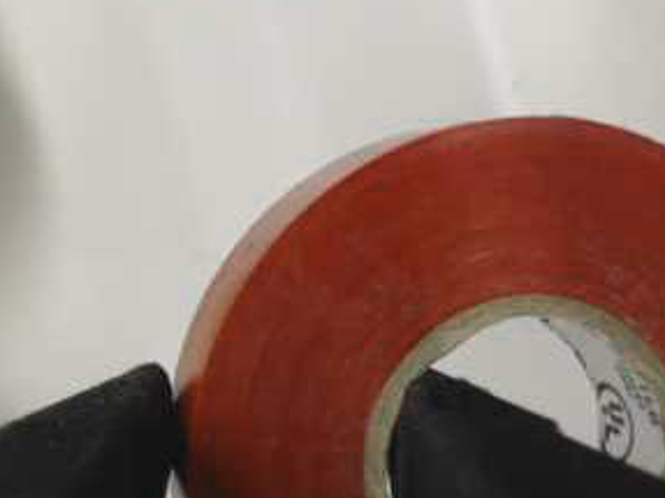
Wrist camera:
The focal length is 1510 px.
Q1. Depth estimate for the surface at column 348, row 325, please.
A1. I'd say 14.0 centimeters.

Q2. Tell me how far it is between the surface at column 587, row 193 and the red tape at pixel column 304, row 399.
A2. I get 3.3 centimeters.

